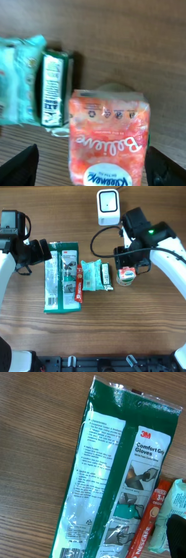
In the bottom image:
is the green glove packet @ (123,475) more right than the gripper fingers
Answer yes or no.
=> yes
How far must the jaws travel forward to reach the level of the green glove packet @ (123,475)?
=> 13.3 cm forward.
